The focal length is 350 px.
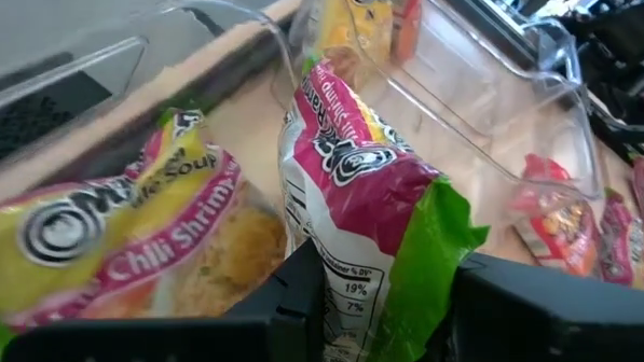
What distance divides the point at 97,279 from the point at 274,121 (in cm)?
18.8

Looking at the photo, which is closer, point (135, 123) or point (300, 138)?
point (300, 138)

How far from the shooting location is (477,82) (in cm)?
52.7

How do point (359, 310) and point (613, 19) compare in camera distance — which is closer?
point (359, 310)

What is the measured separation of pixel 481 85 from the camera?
0.527m

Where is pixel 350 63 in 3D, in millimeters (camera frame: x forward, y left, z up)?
(275, -22, 93)

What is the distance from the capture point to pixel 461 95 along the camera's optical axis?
47.7cm

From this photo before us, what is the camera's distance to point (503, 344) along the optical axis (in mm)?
48

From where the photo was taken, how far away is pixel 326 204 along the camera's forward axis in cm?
8.6

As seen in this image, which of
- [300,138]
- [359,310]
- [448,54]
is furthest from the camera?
[448,54]

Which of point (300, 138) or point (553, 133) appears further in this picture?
point (553, 133)

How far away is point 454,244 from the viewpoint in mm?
69

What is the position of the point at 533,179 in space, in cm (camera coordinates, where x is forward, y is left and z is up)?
(41.3, -25.2, 0.2)

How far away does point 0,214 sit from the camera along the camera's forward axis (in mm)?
104

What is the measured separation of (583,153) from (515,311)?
67.6 cm

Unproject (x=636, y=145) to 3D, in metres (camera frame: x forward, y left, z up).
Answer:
(0.633, -0.577, 0.064)

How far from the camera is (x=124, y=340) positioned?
34 mm

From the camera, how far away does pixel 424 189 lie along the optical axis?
0.070 meters

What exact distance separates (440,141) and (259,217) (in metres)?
0.280

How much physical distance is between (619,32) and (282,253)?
67.9 cm

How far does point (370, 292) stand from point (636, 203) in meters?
0.740

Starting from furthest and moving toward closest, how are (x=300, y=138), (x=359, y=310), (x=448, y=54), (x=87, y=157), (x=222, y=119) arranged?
(x=448, y=54) > (x=222, y=119) > (x=87, y=157) > (x=300, y=138) > (x=359, y=310)

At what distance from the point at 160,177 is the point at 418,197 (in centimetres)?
11.5
